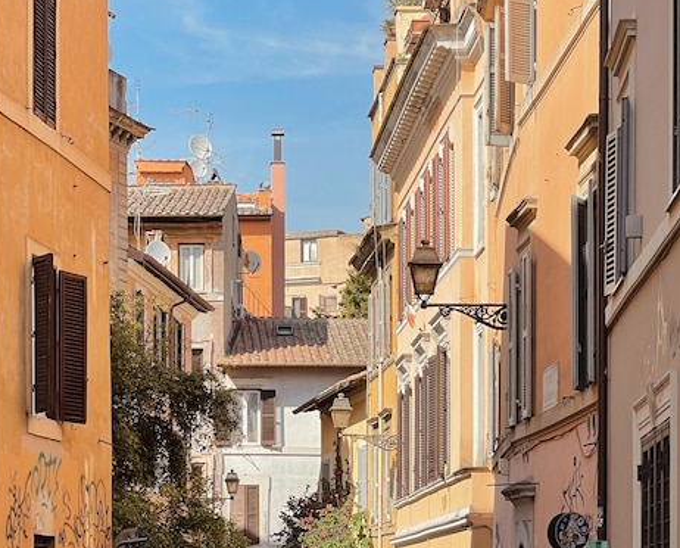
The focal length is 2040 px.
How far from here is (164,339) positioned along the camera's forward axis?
3755 centimetres

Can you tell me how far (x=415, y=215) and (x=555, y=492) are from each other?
52.9 feet

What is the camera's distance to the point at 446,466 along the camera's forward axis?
98.5 ft

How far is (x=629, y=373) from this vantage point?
14060 mm

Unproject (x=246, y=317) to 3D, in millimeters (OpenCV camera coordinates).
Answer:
(-3030, 1407, 66216)

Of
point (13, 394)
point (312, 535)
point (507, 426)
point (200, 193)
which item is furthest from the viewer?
point (200, 193)

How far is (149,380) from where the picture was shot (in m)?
31.9

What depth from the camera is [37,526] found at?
18960 mm

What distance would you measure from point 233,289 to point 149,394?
103 feet

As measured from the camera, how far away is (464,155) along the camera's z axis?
2884 centimetres

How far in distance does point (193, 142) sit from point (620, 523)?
60.6 m

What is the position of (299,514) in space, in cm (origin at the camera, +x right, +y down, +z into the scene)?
(-98, 585, 4974)

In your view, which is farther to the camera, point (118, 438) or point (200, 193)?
point (200, 193)

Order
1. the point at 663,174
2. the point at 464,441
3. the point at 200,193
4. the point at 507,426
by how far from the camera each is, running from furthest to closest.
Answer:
1. the point at 200,193
2. the point at 464,441
3. the point at 507,426
4. the point at 663,174

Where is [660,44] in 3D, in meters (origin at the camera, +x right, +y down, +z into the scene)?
(1.94, -1.39, 12.38)

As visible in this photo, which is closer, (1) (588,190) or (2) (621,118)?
(2) (621,118)

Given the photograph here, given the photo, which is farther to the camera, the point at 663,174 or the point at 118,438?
the point at 118,438

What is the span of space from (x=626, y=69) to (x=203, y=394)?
1943 cm

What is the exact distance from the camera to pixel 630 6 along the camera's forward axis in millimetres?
14068

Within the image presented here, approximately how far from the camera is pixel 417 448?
112 ft

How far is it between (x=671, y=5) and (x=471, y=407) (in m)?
17.0

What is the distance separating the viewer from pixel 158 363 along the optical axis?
32.7 metres

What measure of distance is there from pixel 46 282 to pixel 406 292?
1730 cm
